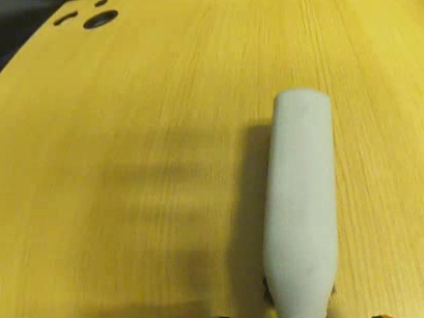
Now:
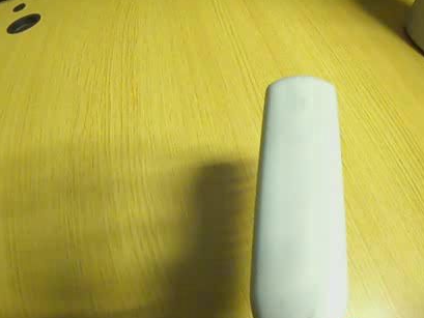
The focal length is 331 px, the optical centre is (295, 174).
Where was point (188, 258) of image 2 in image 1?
moved
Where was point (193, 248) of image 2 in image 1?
moved
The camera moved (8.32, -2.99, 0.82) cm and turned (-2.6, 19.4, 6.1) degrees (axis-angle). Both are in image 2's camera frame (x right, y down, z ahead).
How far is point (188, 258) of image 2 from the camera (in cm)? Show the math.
Same point in image 1: it moved, so can't triangulate
Depth by eye ≈ 17.1 cm
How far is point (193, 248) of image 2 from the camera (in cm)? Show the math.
Same point in image 1: it moved, so can't triangulate
Depth by eye ≈ 17.5 cm
